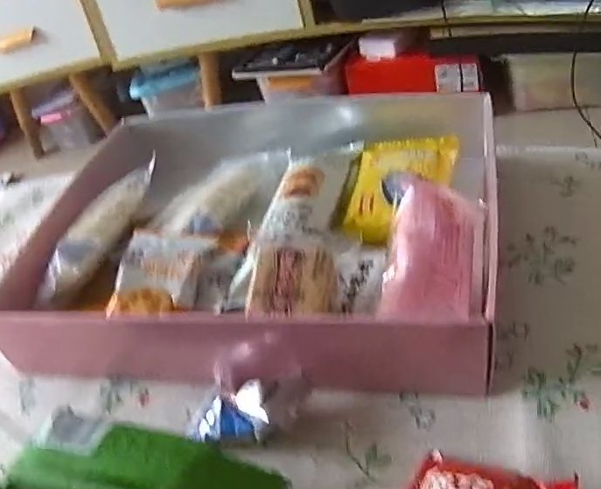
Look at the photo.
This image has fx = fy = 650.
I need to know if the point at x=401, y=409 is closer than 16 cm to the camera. nope
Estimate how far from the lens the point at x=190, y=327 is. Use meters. 0.272 m
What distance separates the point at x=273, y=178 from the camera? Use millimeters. 401 mm
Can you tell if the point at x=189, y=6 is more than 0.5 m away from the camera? yep
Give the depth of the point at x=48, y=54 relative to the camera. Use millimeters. 1174 mm
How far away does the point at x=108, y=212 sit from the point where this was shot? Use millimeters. 366 mm
